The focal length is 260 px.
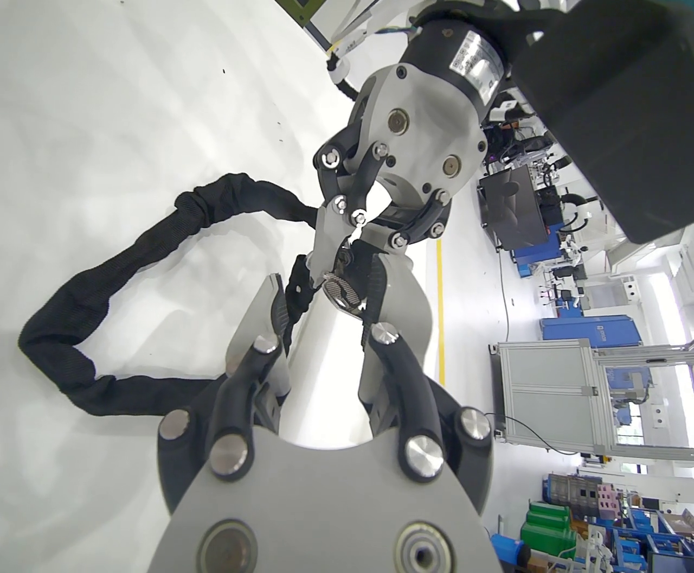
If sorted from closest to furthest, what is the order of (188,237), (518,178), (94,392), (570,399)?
(94,392)
(188,237)
(570,399)
(518,178)

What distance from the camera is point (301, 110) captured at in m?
0.337

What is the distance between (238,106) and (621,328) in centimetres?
769.6

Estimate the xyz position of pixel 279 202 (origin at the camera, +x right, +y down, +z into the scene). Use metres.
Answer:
(-0.045, -0.058, 0.196)

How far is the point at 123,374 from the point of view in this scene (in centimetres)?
17.6

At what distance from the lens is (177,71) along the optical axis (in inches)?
9.04

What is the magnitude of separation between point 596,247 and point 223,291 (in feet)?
23.649

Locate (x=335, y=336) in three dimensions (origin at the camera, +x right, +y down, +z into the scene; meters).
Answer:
(-0.004, 0.060, 0.274)

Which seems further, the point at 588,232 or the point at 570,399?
the point at 588,232

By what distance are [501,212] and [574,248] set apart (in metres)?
3.485

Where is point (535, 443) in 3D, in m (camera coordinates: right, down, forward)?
(1.883, 1.565, 2.339)

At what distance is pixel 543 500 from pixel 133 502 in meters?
6.501

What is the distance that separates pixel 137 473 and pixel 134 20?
36.8 centimetres

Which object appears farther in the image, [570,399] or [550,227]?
[550,227]

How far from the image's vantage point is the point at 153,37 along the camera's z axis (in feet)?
0.708

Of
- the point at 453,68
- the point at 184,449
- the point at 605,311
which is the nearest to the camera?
the point at 184,449

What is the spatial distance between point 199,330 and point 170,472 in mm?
171

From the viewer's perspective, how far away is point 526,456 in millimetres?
3481

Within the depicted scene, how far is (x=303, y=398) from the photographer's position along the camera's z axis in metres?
0.234

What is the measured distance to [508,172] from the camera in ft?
10.702

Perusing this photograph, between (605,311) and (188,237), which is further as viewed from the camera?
(605,311)

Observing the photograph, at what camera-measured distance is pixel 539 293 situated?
21.240 feet

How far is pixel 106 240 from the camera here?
7.09 inches
